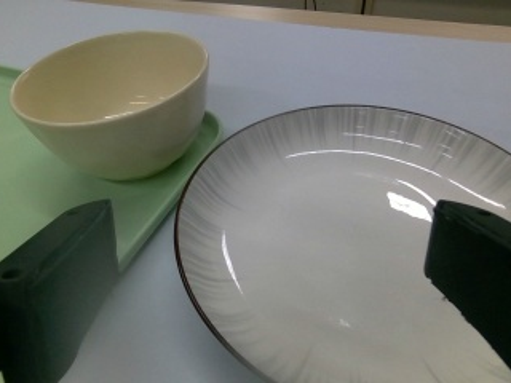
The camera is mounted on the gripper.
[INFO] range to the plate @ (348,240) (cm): 19
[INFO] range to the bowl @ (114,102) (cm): 27
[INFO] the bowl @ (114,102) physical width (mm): 112
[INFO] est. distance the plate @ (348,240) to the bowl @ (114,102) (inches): 8
